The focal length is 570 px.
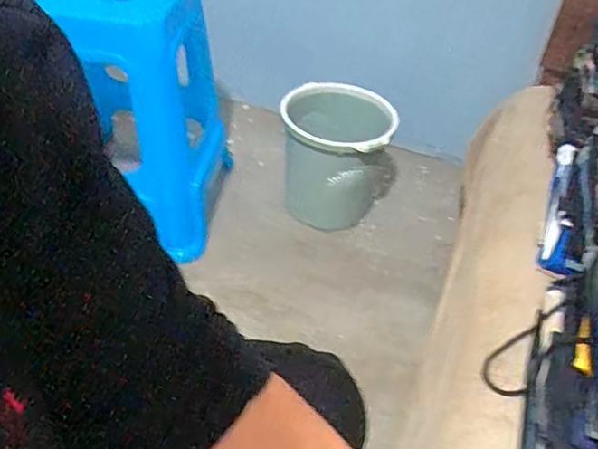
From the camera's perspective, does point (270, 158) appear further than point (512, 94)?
Yes

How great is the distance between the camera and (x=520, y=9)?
781 millimetres

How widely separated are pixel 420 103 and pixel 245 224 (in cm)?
50.2

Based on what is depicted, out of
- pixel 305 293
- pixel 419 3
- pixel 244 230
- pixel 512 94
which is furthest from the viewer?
pixel 244 230

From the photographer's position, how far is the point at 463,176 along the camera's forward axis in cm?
135.5

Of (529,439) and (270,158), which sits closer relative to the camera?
(529,439)

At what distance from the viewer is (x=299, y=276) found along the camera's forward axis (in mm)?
1265

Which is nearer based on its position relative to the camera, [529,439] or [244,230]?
[529,439]

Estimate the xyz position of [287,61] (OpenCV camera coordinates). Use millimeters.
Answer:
(-31, -440, 1543)

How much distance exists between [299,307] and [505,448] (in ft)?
2.248

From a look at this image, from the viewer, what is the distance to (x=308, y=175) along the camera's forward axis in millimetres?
1255

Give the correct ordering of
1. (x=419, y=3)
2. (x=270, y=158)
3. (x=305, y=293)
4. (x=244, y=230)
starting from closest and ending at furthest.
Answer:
1. (x=419, y=3)
2. (x=305, y=293)
3. (x=244, y=230)
4. (x=270, y=158)

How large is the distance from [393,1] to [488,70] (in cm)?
21.5

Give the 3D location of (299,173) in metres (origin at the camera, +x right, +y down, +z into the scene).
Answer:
(0.000, -0.115, 1.285)

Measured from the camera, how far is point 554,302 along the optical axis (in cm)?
64.5

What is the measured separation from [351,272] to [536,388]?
26.12 inches

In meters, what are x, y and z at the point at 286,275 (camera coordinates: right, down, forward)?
(-0.028, 0.114, 1.279)

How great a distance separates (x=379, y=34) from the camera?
3.899 ft

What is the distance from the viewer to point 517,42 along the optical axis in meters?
0.899

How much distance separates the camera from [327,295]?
1.204 metres

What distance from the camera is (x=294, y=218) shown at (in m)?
1.347

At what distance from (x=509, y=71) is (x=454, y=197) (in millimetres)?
396

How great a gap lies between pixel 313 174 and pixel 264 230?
0.214m
